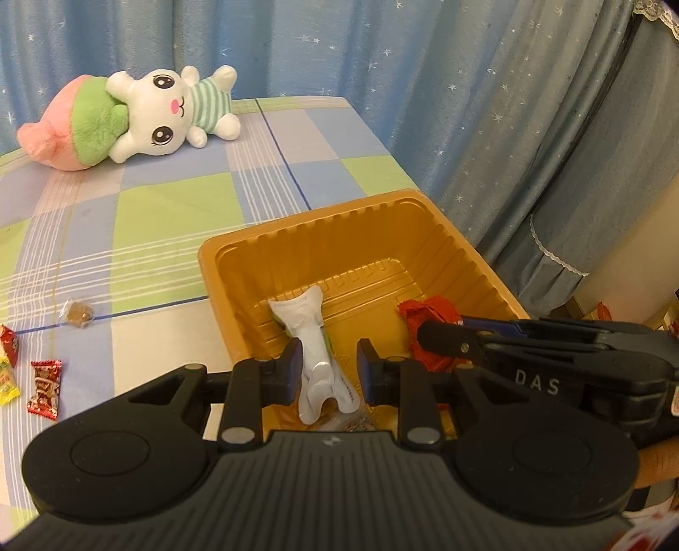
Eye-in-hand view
what is distance of the plush rabbit near (140, 117) to the camera
(A) 31.5 centimeters (B) 84.0 centimeters (C) 51.5 centimeters (D) 19.3 centimeters
Answer: (A) 31.5 centimeters
Let me know the depth of the orange plastic tray near (297, 237).
(A) 17.0 centimeters (B) 7.8 centimeters (C) 25.1 centimeters (D) 11.5 centimeters
Answer: (C) 25.1 centimeters
Say the depth of the spot at pixel (111, 196).
(A) 5.2 centimeters (B) 17.4 centimeters (C) 9.5 centimeters (D) 31.7 centimeters
Answer: (D) 31.7 centimeters
What depth does the camera see the spot at pixel (236, 189) at?
(A) 61.5 centimeters (B) 35.2 centimeters
Answer: (B) 35.2 centimeters
